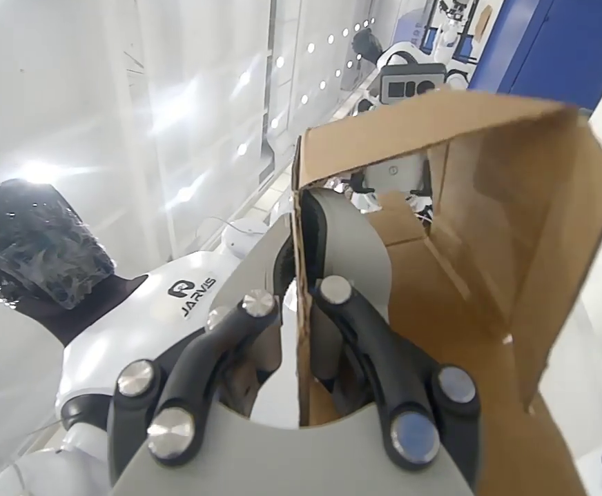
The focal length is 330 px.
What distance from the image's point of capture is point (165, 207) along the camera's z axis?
4279mm

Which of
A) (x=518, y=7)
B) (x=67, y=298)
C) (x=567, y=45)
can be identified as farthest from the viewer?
(x=518, y=7)

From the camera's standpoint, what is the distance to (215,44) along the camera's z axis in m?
4.053

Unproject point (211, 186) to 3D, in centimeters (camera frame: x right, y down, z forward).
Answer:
(-135.9, -98.8, 508.2)

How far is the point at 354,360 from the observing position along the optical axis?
0.081 meters

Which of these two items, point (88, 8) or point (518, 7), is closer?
point (518, 7)

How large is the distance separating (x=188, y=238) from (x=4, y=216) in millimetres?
4743

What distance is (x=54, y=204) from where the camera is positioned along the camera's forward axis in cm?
47.5

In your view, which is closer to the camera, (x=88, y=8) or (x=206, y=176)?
(x=88, y=8)

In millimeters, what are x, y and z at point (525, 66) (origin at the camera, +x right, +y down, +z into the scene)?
(582, -463, 795)

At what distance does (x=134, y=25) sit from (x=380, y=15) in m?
5.378

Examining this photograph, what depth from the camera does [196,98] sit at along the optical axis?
4137 mm

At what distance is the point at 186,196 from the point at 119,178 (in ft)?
3.955

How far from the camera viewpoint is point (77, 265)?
466mm

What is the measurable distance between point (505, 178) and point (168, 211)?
464.9 cm

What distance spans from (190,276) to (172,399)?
0.427 m

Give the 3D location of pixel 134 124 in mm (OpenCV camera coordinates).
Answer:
(-1848, -1388, 3445)

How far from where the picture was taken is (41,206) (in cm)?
46.0

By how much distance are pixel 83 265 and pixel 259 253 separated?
0.479m

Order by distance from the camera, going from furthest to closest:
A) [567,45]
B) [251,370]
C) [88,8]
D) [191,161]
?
[191,161] > [88,8] > [567,45] > [251,370]

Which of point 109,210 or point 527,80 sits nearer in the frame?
point 527,80

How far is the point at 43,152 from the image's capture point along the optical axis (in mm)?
2762

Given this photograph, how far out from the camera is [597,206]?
0.083m
